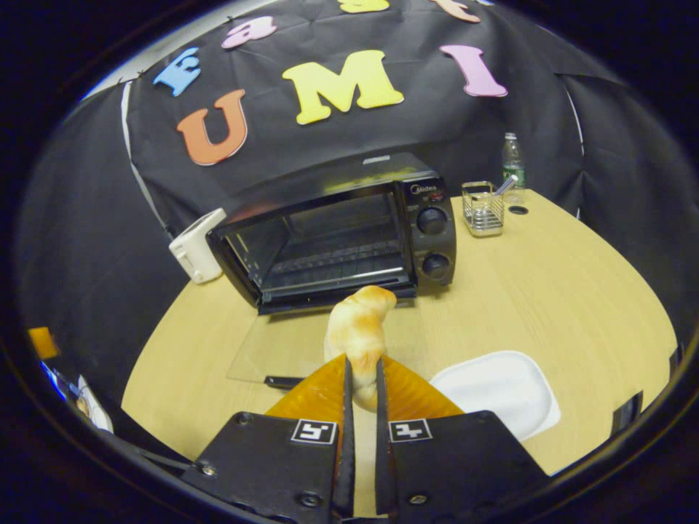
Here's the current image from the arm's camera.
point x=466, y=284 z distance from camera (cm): 35.3
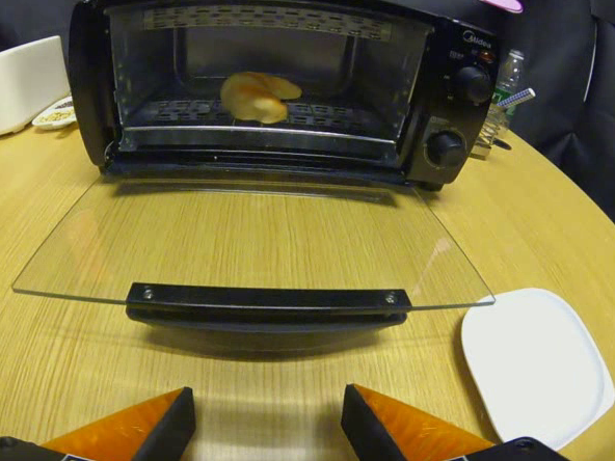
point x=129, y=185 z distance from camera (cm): 25.2
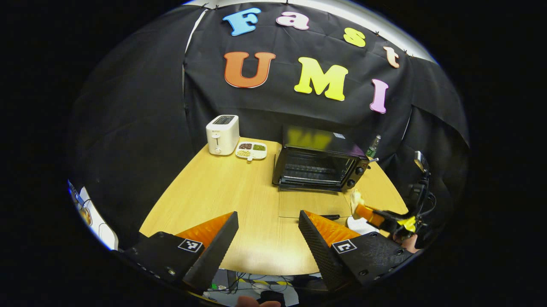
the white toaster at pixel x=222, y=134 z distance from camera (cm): 53.4
